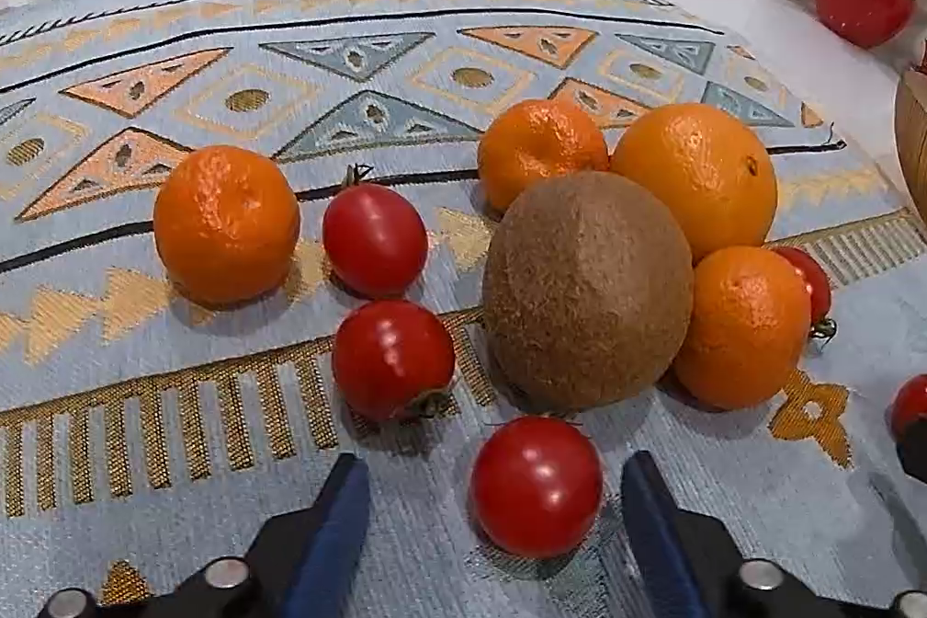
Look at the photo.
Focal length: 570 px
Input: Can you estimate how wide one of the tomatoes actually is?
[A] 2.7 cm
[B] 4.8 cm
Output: A
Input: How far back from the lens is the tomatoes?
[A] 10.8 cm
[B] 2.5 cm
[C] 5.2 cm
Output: A
